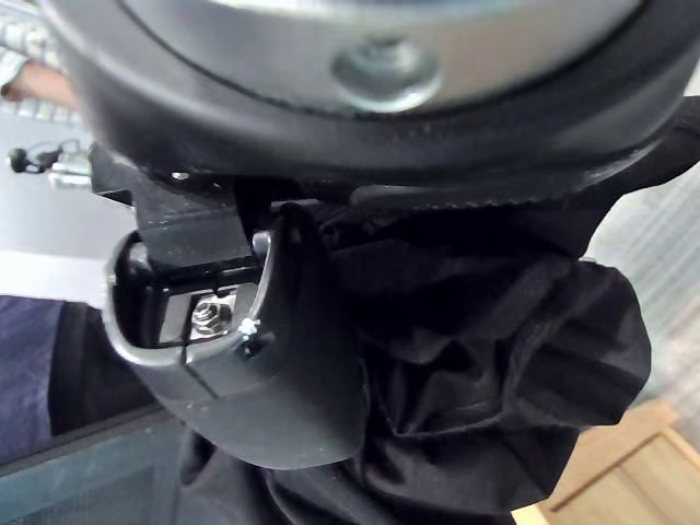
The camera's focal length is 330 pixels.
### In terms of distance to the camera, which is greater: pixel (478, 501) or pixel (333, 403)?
Pixel (478, 501).

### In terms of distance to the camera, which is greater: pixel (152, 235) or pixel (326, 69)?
Pixel (152, 235).

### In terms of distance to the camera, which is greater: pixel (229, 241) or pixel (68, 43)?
Pixel (229, 241).

